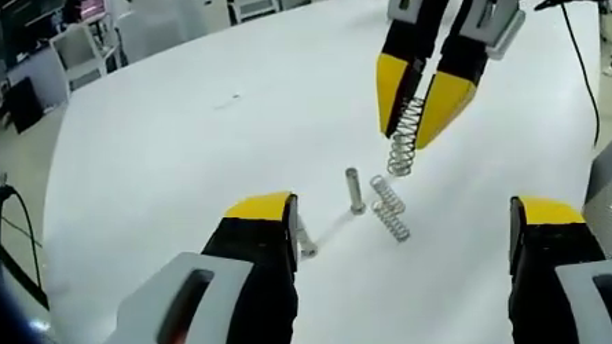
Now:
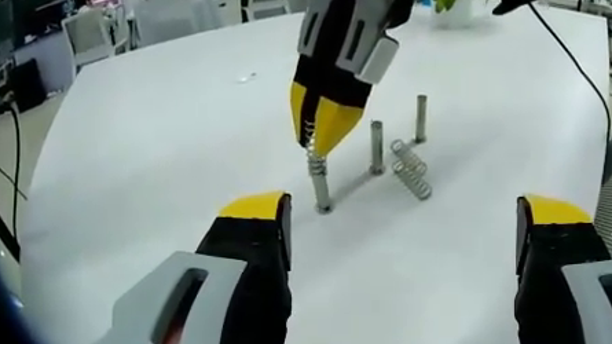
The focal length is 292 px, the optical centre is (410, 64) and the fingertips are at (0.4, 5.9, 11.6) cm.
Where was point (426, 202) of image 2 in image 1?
[405, 241]
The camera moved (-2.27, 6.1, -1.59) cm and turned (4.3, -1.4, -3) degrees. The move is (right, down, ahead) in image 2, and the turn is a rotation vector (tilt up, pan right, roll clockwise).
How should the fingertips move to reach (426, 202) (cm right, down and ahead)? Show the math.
Match in image 1: (405, 241)
Lens distortion: too large to triangulate
Estimated depth ≈ 24.6 cm
Right of the camera ≈ 1.4 cm
Down from the camera ≈ 12.6 cm
From the fingertips = (right, down, depth) - fingertips = (1.4, 12.6, 24.6) - (0.4, 5.9, 11.6) = (1.0, 6.7, 13.0) cm
Would the fingertips close on that exact spot? no
